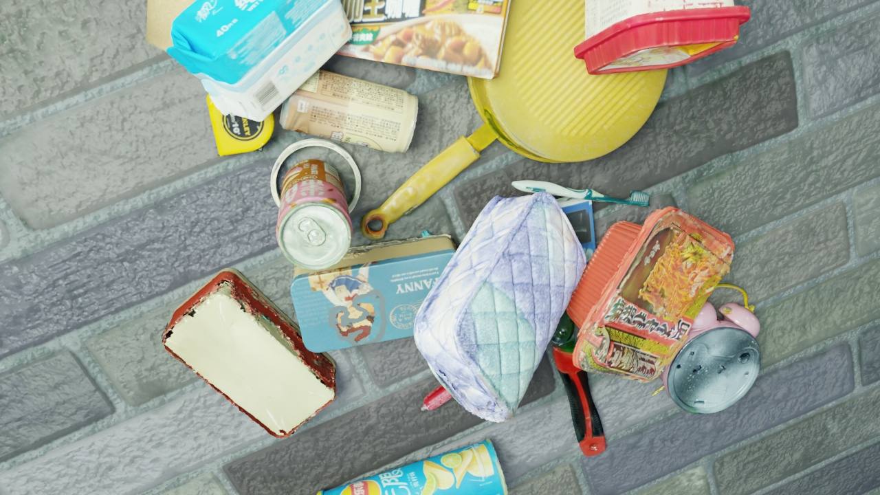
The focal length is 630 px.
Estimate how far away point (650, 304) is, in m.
0.629
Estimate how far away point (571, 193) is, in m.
0.634
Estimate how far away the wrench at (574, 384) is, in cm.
73.7
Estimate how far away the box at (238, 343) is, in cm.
62.9
